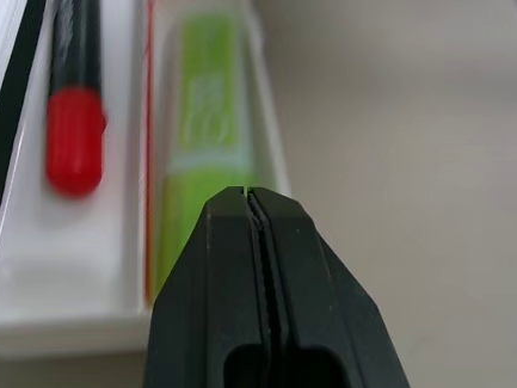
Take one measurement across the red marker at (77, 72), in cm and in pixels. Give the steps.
True span ~ 1.5 cm
Edges: (52, 72), (100, 73)
Span in pixels = sqrt((100 - 52)**2 + (73 - 72)**2) = 48 px
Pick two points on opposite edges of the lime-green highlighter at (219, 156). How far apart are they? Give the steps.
True span ~ 2.5 cm
Edges: (167, 152), (252, 159)
Span in pixels = sqrt((252 - 167)**2 + (159 - 152)**2) = 85 px
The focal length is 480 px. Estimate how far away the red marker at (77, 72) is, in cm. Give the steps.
Distance from the camera = focal length * true span / span in pixels = 480 * 1.5 / 48 = 15.0 cm
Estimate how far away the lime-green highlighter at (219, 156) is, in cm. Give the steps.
Distance from the camera = focal length * true span / span in pixels = 480 * 2.5 / 85 = 14.1 cm
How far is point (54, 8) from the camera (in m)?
0.18
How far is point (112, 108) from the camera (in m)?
0.16
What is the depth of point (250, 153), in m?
0.13
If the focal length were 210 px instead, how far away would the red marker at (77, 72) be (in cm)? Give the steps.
Distance from the camera = focal length * true span / span in pixels = 210 * 1.5 / 48 = 6.6 cm
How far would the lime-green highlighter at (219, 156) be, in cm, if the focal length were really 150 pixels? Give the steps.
Distance from the camera = focal length * true span / span in pixels = 150 * 2.5 / 85 = 4.4 cm
